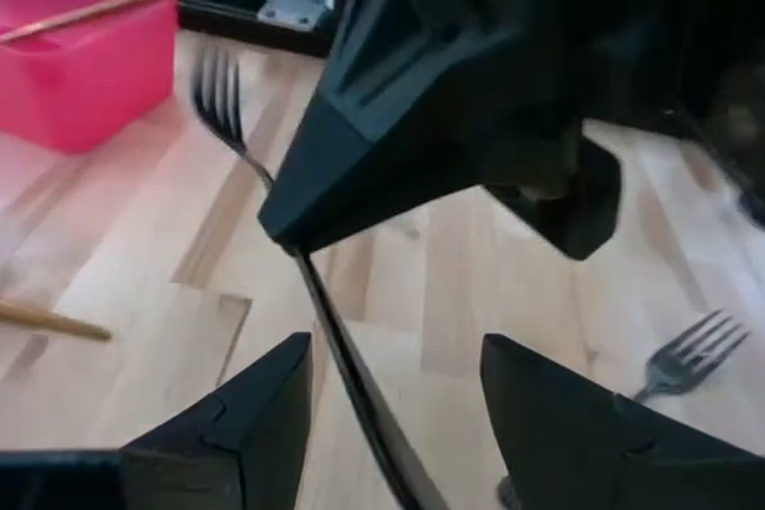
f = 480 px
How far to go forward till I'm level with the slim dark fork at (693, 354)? 12.9 centimetres
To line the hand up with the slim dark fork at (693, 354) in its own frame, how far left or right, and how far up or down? 17.2 centimetres to the right; 7.5 centimetres down
